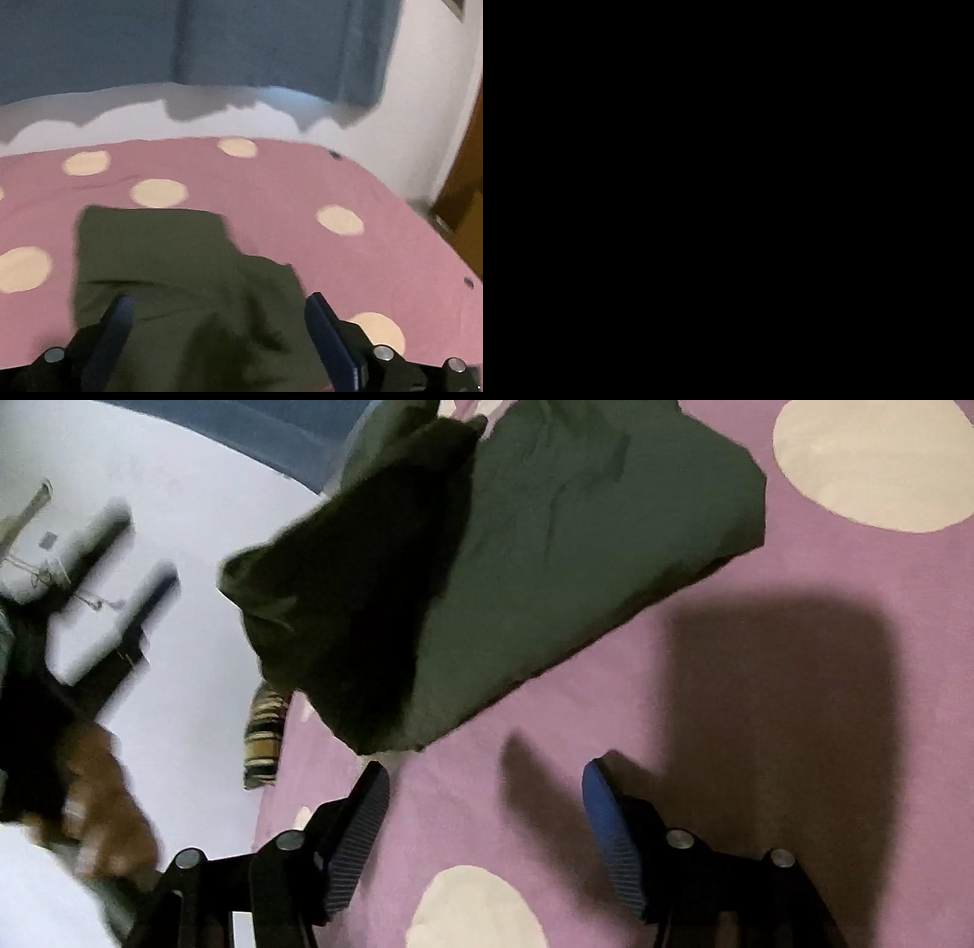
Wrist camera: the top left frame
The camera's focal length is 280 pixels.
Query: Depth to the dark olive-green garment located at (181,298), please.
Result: 29.8cm.
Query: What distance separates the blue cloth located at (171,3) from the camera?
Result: 59.3cm.
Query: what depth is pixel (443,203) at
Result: 183.0cm.
